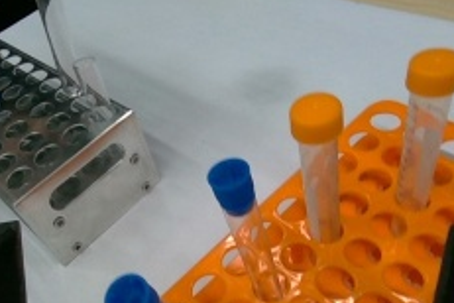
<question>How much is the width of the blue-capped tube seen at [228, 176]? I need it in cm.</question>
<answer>1.4 cm</answer>
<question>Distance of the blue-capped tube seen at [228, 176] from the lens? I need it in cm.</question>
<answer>16.2 cm</answer>
